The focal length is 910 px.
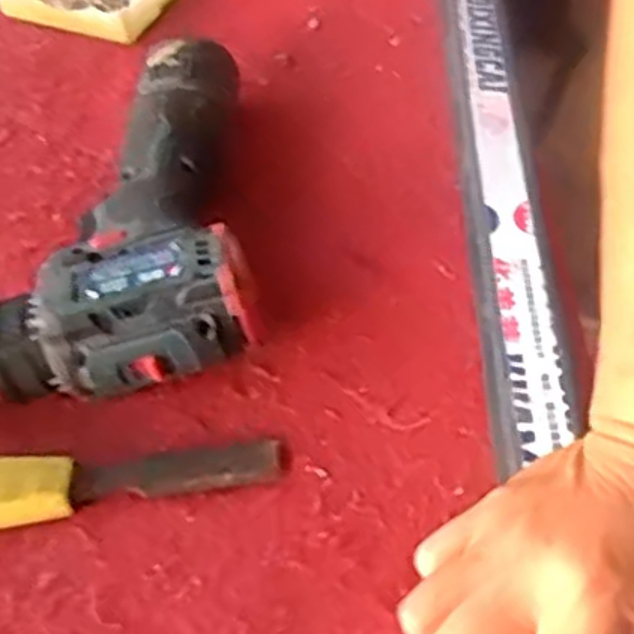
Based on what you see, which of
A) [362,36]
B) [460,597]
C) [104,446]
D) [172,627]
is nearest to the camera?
[460,597]

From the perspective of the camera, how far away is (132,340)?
0.392 metres

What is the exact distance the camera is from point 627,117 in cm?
32.3

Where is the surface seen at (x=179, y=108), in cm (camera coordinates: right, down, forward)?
(-6.8, -10.6, 46.4)

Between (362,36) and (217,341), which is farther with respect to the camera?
(362,36)

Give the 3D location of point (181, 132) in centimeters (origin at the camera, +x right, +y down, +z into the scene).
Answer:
(-6.6, -9.1, 45.4)

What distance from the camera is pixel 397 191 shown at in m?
0.483

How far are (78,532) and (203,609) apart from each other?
2.50 inches

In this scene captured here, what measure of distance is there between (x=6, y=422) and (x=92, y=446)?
0.042 m

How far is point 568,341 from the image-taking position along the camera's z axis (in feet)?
1.330

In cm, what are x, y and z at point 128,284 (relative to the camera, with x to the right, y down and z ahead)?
(-7.7, -1.5, 39.3)

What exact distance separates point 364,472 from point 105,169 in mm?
237

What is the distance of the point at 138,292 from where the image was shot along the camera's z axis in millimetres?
390

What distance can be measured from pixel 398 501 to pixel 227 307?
0.352 ft

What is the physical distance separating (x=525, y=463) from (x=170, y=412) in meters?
0.156

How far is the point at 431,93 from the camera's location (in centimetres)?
52.7

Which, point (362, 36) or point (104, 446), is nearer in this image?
point (104, 446)

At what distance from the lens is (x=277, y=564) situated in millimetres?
373

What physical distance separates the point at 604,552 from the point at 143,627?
17.8 centimetres

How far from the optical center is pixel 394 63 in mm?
553

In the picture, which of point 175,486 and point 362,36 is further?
point 362,36

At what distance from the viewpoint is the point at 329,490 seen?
0.388m

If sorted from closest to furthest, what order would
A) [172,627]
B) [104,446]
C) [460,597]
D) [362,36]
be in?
[460,597]
[172,627]
[104,446]
[362,36]
